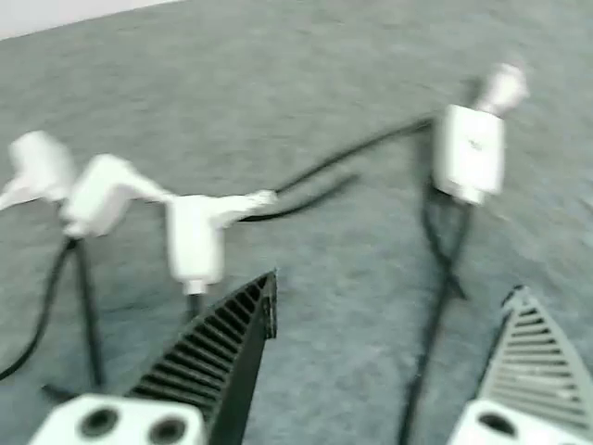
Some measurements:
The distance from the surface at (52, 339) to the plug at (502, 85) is 31.0 cm.
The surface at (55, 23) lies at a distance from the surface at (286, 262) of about 34.3 cm.
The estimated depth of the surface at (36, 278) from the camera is 27.0 cm.
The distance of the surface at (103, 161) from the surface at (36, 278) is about 8.6 cm.
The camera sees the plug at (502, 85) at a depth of 25.7 cm.
